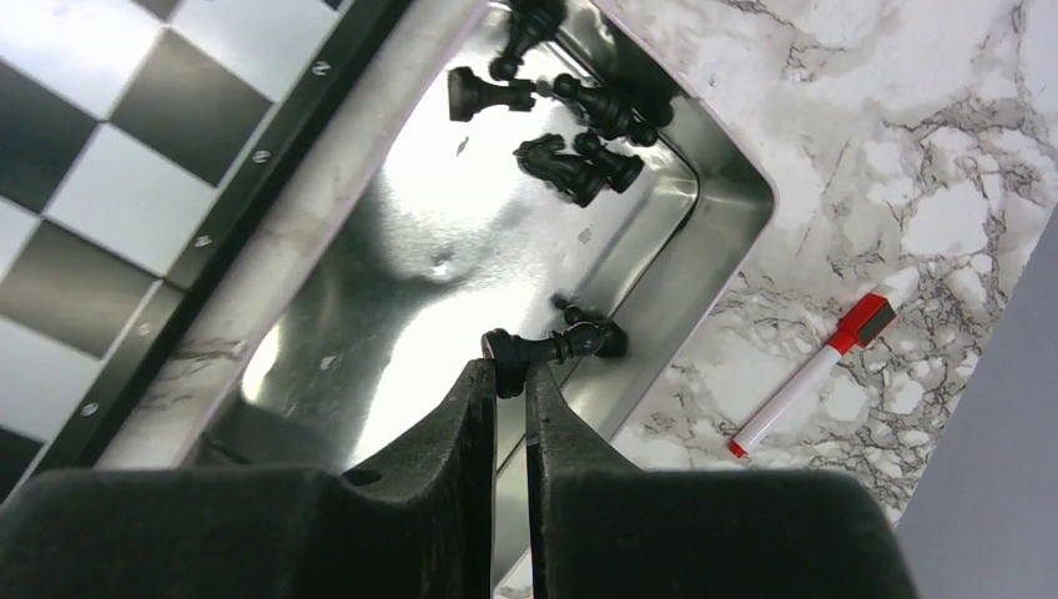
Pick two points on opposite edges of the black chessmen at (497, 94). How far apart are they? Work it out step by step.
True size ≈ 2.8 cm
Opposite edges: (448, 94), (532, 94)
Apparent size = 532 − 448 = 84 px
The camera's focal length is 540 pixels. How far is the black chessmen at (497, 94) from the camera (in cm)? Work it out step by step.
Distance = focal length × true size ÷ apparent size = 540 × 2.8 ÷ 84 = 18.0 cm
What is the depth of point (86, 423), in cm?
16.9
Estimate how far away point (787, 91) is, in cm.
22.2
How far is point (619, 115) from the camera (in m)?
0.188
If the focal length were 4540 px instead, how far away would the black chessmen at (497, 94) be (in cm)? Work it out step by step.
Distance = focal length × true size ÷ apparent size = 4540 × 2.8 ÷ 84 = 151.3 cm
